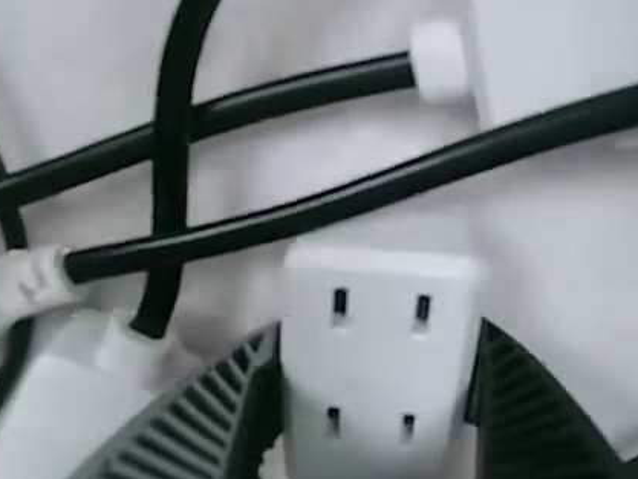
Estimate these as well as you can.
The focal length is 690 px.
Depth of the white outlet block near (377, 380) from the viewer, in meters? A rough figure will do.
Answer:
0.11 m
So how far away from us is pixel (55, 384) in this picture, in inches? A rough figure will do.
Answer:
4 in
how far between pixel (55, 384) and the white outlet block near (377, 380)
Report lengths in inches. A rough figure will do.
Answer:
2 in
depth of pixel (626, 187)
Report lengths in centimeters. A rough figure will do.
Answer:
11 cm
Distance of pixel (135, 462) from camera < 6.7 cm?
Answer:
no
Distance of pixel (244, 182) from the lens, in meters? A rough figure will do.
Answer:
0.12 m
